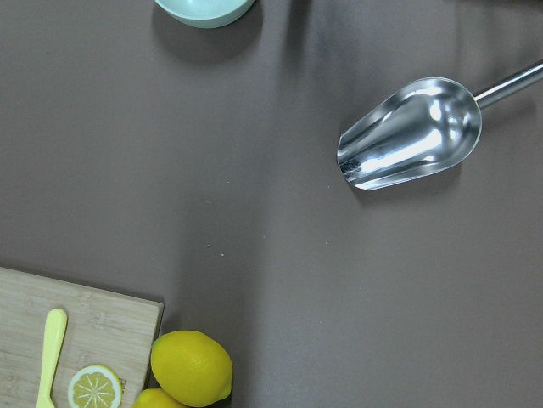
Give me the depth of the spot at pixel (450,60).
Roughly 17.6in.
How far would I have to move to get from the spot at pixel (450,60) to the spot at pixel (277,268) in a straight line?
Roughly 12.1in.
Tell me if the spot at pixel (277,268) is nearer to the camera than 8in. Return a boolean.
False
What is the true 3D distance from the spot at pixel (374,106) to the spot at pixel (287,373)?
Roughly 12.3in.
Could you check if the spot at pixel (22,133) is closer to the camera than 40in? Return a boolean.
True
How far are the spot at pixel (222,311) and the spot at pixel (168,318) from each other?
Roughly 2.4in.
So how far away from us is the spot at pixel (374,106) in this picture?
Roughly 17.6in.
